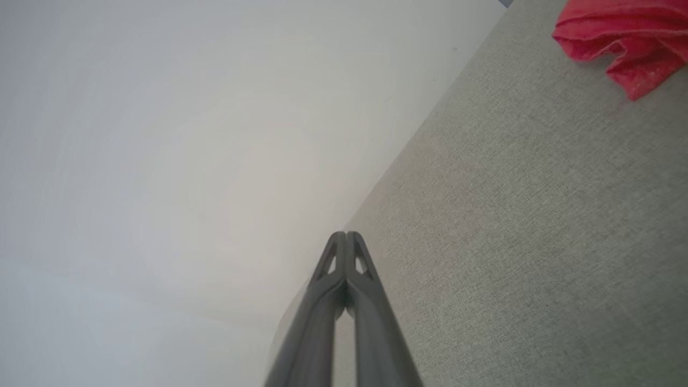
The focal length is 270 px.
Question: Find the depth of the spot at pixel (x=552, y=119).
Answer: Approximately 18.6 cm.

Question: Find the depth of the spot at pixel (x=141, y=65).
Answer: Approximately 49.6 cm.

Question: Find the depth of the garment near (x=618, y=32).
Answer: Approximately 13.7 cm.

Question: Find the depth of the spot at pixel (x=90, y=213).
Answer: Approximately 65.6 cm.

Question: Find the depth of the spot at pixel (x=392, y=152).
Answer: Approximately 64.6 cm.

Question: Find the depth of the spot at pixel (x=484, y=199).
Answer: Approximately 21.4 cm.

